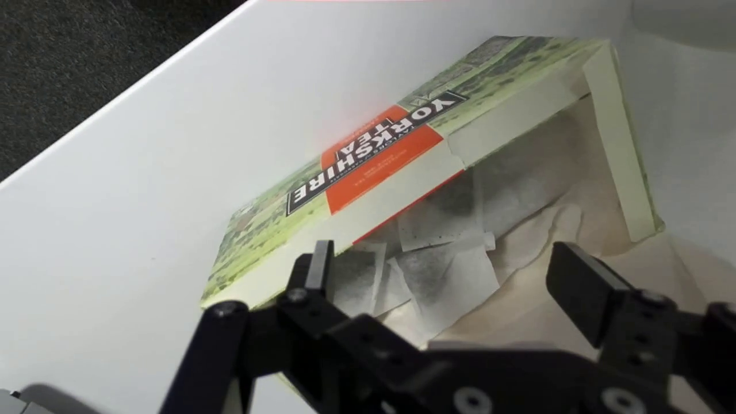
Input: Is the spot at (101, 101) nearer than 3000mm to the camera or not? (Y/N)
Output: Y
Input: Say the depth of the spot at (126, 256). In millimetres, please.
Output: 347mm
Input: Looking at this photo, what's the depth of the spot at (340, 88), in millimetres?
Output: 316mm
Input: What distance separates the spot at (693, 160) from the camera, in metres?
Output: 0.393m
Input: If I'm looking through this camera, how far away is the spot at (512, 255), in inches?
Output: 11.8in
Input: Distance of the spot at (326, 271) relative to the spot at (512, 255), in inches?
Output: 8.1in
